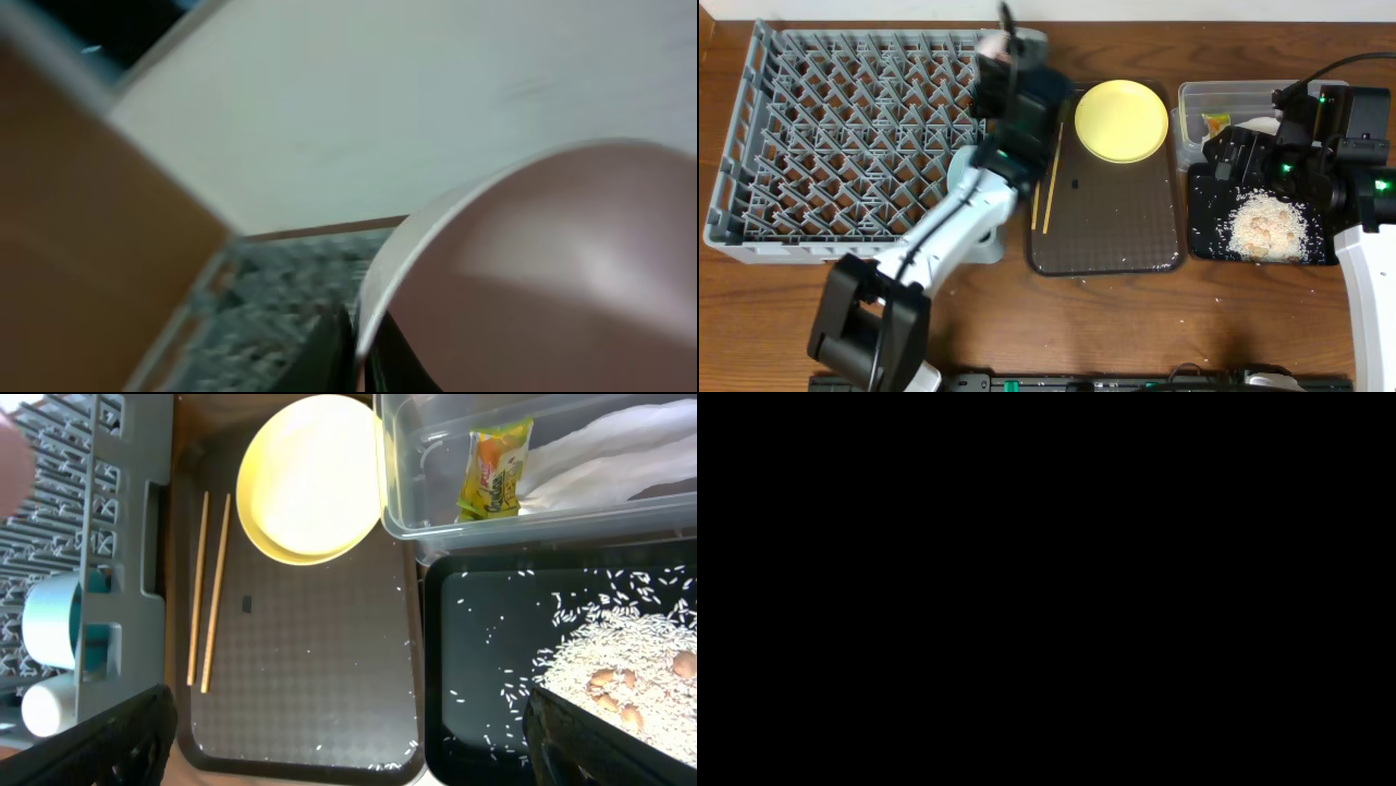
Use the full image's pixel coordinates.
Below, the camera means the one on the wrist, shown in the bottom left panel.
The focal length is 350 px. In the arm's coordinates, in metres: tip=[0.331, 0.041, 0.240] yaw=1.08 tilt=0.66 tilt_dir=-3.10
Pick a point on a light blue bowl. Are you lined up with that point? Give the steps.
Light blue bowl: pixel (48, 617)
Going straight down, the gripper lands at: (445, 660)
Error right in the image ~ -0.375 m
Error up in the image ~ 0.037 m
Image right, in the arm's axes = (cos(yaw), sin(yaw)) = (cos(1.08), sin(1.08)) = (0.471, 0.882)
Image up, in the arm's axes = (-sin(yaw), cos(yaw)) = (-0.882, 0.471)
Move = error right * image right + error up * image up = -0.375 * (0.471, 0.882) + 0.037 * (-0.882, 0.471) = (-0.209, -0.313) m
Target = tip + move = (0.331, 0.041) + (-0.209, -0.313) = (0.122, -0.272) m
Distance to move = sqrt((-0.209)**2 + (-0.313)**2) = 0.376 m
Lined up (within 0.02 m)? 0.376 >= 0.02, so no
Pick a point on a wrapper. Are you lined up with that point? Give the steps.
Wrapper: pixel (496, 465)
Going straight down, the gripper lands at: (445, 660)
Error right in the image ~ 0.048 m
Error up in the image ~ 0.157 m
Image right, in the arm's axes = (cos(yaw), sin(yaw)) = (cos(1.08), sin(1.08)) = (0.471, 0.882)
Image up, in the arm's axes = (-sin(yaw), cos(yaw)) = (-0.882, 0.471)
Move = error right * image right + error up * image up = 0.048 * (0.471, 0.882) + 0.157 * (-0.882, 0.471) = (-0.116, 0.116) m
Target = tip + move = (0.331, 0.041) + (-0.116, 0.116) = (0.215, 0.157) m
Distance to move = sqrt((-0.116)**2 + 0.116**2) = 0.164 m
Lined up (within 0.02 m)? 0.164 >= 0.02, so no
